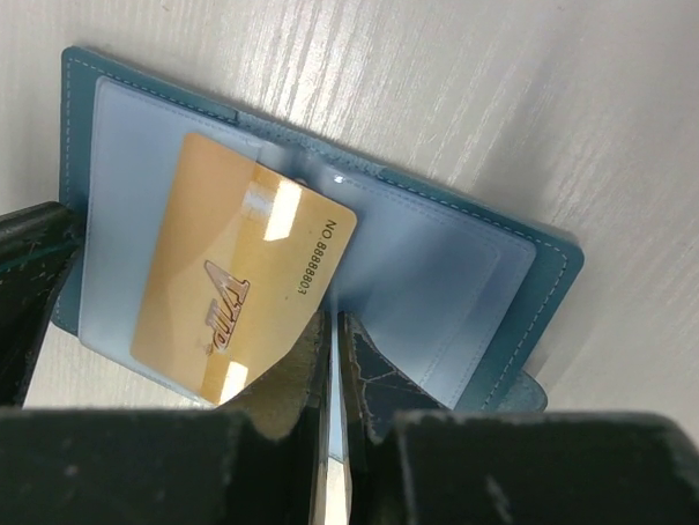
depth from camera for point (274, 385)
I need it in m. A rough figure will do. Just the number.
0.09
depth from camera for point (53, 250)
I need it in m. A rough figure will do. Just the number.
0.16
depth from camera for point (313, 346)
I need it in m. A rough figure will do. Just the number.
0.11
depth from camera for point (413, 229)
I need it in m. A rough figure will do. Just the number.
0.14
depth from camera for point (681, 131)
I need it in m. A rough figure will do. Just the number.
0.12
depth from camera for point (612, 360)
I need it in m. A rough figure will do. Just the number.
0.14
